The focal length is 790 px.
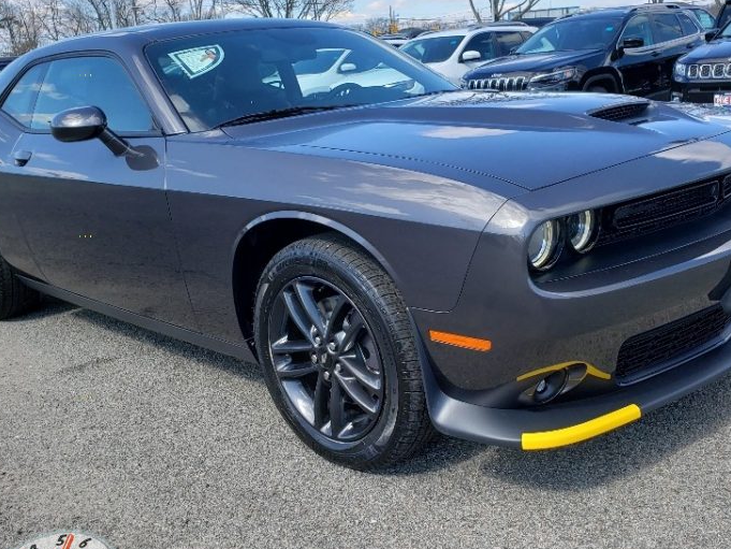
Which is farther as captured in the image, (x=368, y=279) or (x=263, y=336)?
(x=263, y=336)

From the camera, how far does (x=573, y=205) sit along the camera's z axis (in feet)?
6.43

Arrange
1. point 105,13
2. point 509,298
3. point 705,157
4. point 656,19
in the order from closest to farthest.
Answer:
point 509,298, point 705,157, point 656,19, point 105,13

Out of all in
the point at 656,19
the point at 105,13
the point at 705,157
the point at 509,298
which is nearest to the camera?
the point at 509,298

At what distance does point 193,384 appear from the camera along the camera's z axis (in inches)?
130

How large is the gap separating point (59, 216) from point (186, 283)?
0.88 meters

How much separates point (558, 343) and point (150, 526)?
4.19 feet

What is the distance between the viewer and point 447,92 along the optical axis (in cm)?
339

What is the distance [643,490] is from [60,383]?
95.6 inches

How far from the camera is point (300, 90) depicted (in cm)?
310

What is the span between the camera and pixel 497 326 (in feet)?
6.50

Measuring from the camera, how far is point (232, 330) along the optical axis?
9.20 ft

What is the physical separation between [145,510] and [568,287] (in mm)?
1412

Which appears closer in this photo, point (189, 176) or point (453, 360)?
point (453, 360)

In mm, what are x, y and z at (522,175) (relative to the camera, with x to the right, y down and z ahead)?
(405, -255, 2032)

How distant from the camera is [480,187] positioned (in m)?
1.99

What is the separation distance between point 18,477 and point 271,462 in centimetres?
84

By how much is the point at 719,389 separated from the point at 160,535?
6.29 ft

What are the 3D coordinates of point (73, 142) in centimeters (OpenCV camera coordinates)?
(-114, -51, 309)

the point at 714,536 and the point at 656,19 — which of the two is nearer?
the point at 714,536

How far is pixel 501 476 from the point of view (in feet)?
7.92

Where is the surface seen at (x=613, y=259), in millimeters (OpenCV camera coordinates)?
(657, -40, 2088)

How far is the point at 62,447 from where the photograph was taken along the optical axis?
9.38 ft
